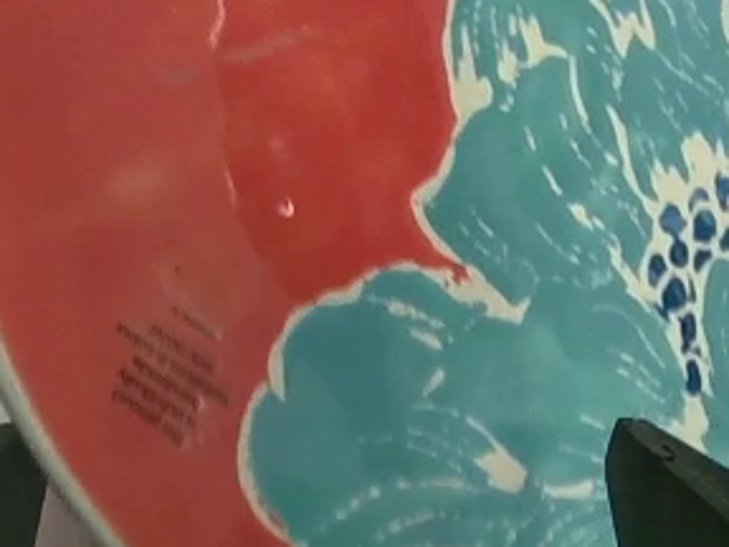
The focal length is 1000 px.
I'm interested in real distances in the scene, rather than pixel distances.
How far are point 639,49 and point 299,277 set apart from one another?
0.275ft

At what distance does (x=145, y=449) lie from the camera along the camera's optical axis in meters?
0.141

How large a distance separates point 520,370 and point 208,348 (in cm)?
6.0

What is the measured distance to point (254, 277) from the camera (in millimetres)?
160

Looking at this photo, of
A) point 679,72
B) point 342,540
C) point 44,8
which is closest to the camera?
point 44,8

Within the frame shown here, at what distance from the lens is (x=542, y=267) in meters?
0.185

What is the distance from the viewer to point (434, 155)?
0.578ft

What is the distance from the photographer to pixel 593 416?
0.616 ft

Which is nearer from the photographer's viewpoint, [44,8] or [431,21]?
[44,8]

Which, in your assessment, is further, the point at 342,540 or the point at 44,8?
the point at 342,540

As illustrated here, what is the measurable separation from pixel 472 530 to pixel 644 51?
0.098 m

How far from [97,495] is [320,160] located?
66 millimetres

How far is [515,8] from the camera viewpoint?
0.602 ft

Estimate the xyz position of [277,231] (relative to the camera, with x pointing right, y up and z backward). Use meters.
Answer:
(-0.014, 0.007, -0.163)

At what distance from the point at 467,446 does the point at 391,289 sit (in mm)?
31

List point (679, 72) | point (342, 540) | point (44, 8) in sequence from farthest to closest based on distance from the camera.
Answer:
point (679, 72)
point (342, 540)
point (44, 8)

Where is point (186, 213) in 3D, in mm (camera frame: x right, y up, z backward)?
(-27, 9, -153)

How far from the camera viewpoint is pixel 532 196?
0.603 ft

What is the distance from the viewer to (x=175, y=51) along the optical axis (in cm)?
15.3

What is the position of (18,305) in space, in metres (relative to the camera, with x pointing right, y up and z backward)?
(-0.046, -0.004, -0.131)

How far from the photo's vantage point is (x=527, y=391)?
0.181 m

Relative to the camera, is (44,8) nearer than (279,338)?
Yes
